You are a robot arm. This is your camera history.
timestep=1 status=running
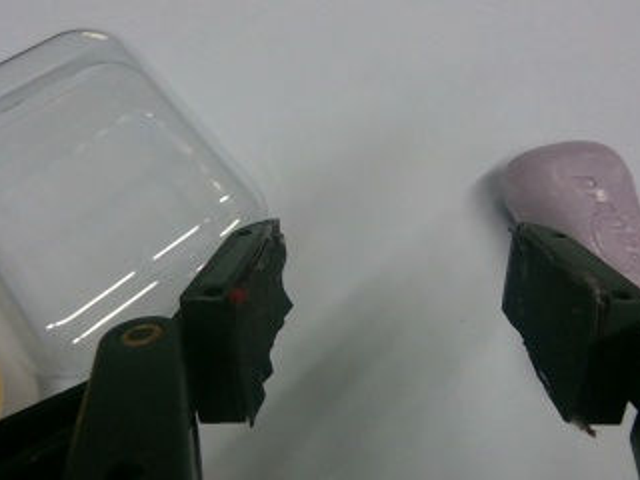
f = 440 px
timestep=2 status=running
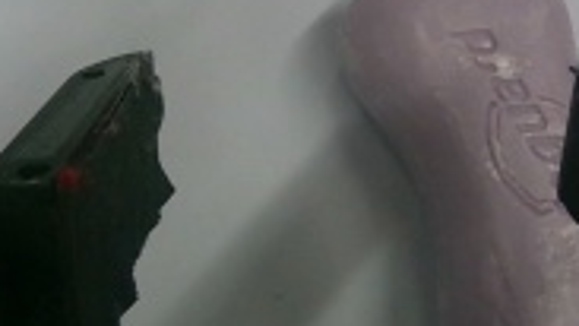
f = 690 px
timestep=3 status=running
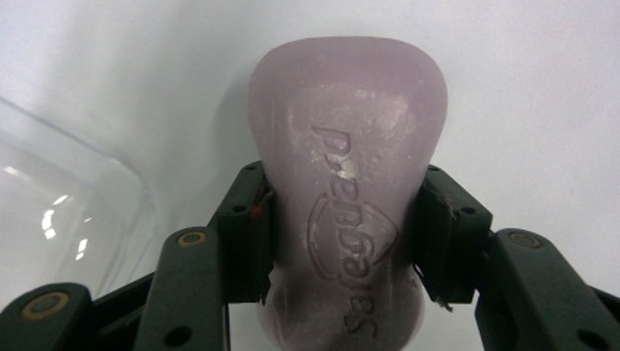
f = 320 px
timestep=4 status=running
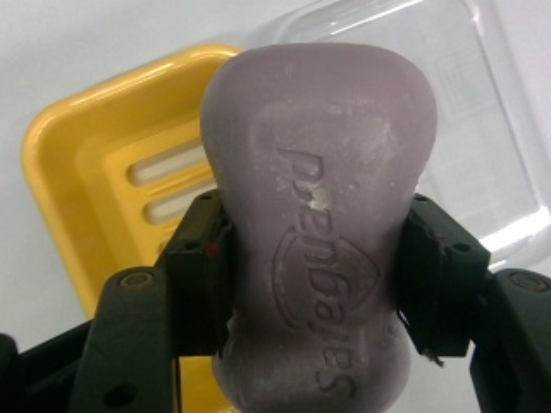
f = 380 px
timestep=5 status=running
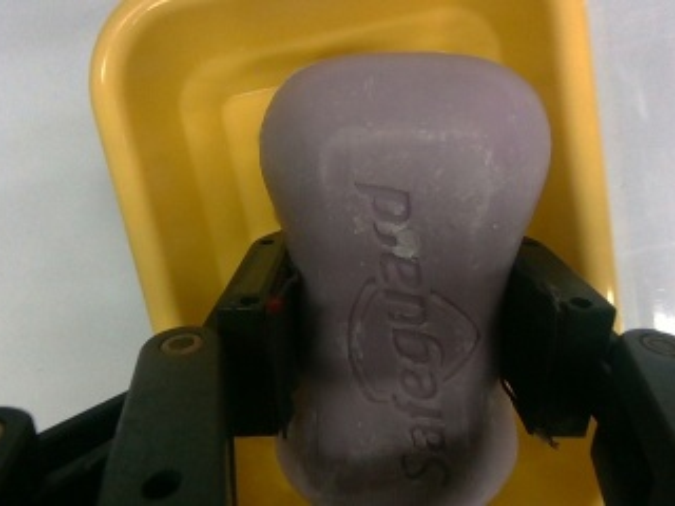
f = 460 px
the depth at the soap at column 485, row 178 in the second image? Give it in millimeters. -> roughly 131 mm
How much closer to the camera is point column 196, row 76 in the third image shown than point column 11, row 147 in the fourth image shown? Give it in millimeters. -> 49 mm
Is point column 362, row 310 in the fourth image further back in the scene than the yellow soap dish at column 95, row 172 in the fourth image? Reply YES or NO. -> NO
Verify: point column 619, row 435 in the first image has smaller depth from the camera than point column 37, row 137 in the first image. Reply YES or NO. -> YES
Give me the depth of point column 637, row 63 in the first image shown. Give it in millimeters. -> roughly 211 mm
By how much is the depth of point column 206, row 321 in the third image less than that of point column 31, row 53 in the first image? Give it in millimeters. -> 165 mm
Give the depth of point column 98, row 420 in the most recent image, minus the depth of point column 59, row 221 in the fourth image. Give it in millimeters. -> -60 mm
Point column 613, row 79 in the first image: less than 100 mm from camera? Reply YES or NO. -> NO
